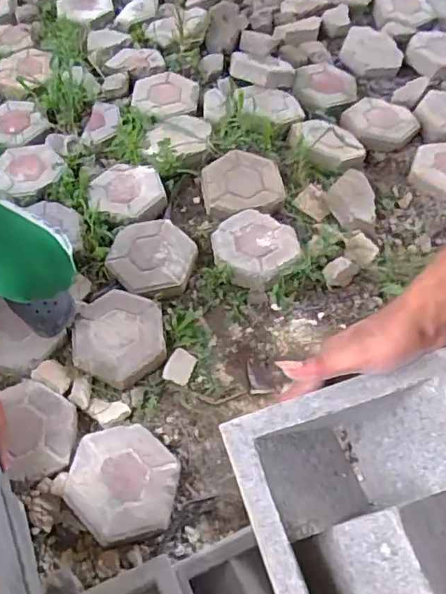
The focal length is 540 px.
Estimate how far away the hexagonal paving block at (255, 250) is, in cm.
129.2
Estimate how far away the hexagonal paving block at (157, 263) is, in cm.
126.9
